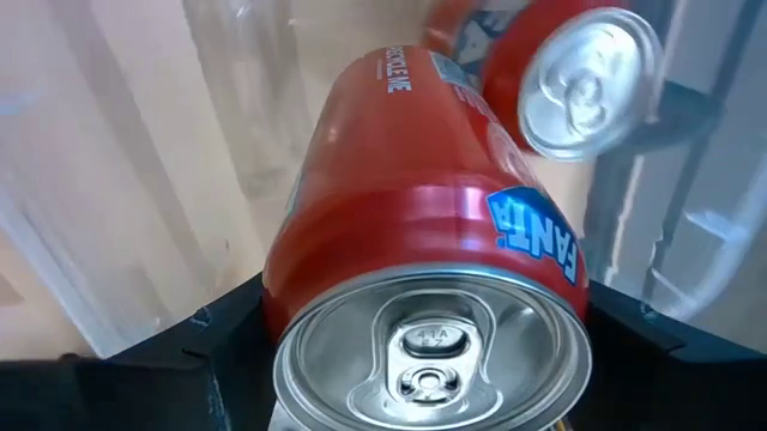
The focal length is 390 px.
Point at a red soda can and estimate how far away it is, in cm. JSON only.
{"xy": [427, 280], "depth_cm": 6.6}
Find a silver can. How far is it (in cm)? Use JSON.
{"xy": [438, 346], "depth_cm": 7.5}
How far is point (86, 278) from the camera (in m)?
0.284
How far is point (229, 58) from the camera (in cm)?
22.6
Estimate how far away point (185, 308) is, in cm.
31.4
